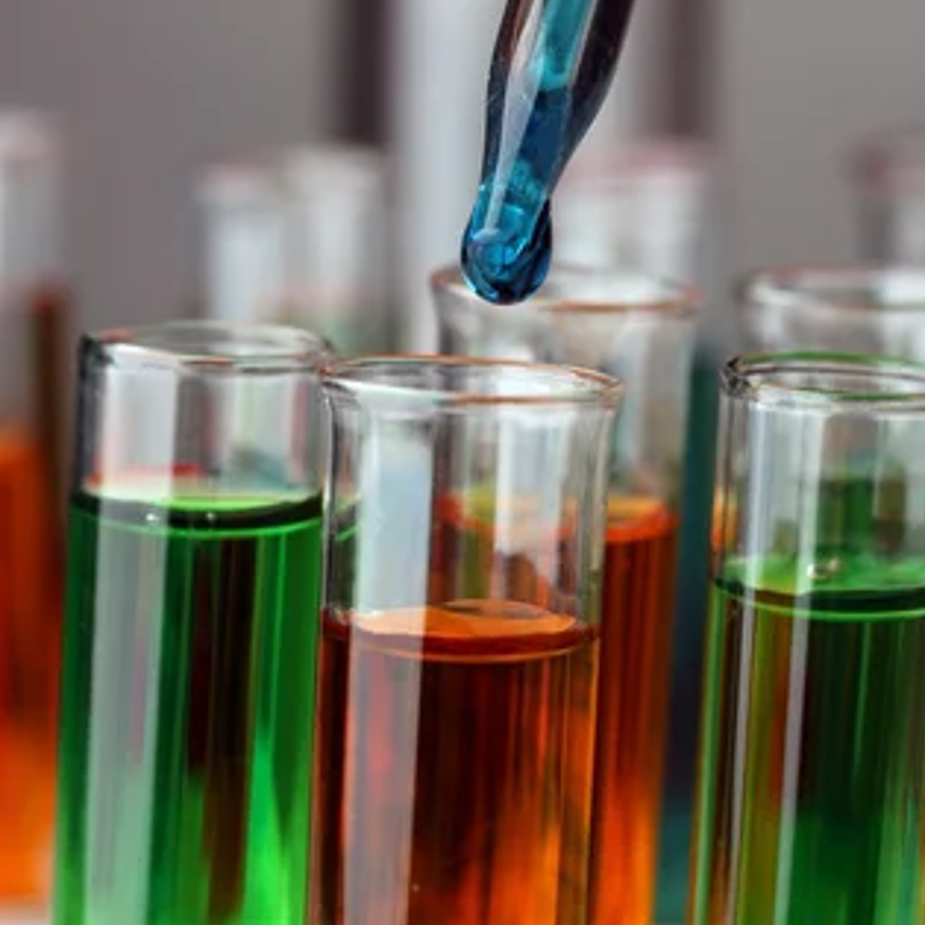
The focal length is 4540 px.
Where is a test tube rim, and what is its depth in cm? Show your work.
Position in the image: (447, 397)
Edges: (324, 377), (621, 392)
Apparent size = √((621 - 324)² + (392 - 377)²) = 297 px
Physical size ≈ 1.8 cm
Distance = focal length · physical size / apparent size = 4540 · 1.8 / 297 = 27.5 cm
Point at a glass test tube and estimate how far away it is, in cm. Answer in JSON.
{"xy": [626, 650], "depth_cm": 30.2}
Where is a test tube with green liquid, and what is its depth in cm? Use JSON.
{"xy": [183, 791], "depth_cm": 28.9}
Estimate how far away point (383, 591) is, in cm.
27.4
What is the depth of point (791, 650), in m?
0.28
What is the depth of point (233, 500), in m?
0.29
